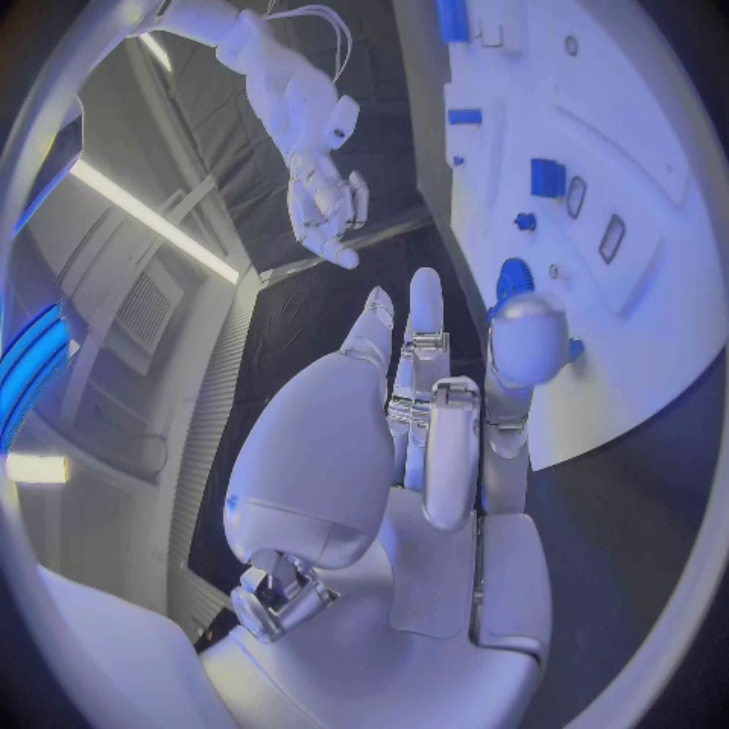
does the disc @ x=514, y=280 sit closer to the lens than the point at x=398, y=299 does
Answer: yes
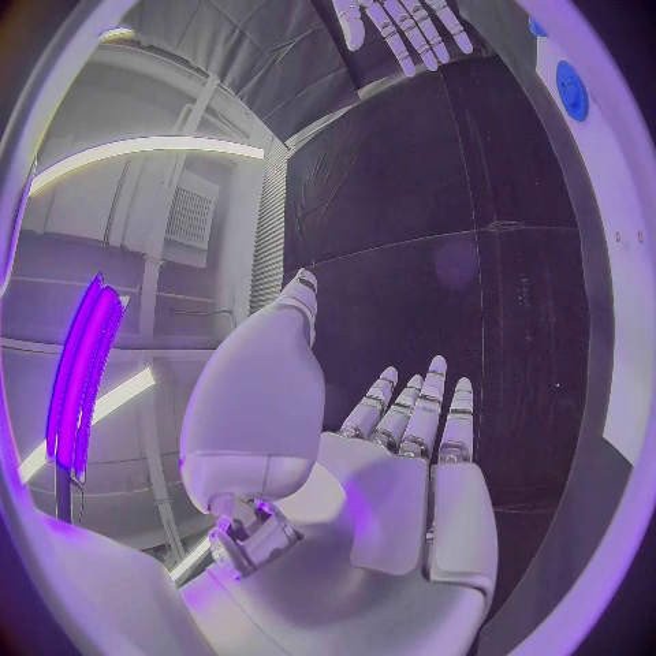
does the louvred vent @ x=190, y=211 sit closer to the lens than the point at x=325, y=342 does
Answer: no
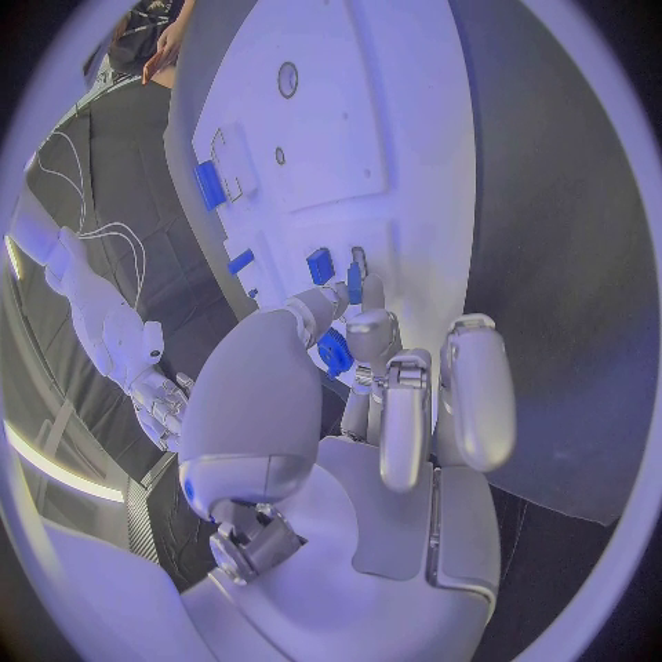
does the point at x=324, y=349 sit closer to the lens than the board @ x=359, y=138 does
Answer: no
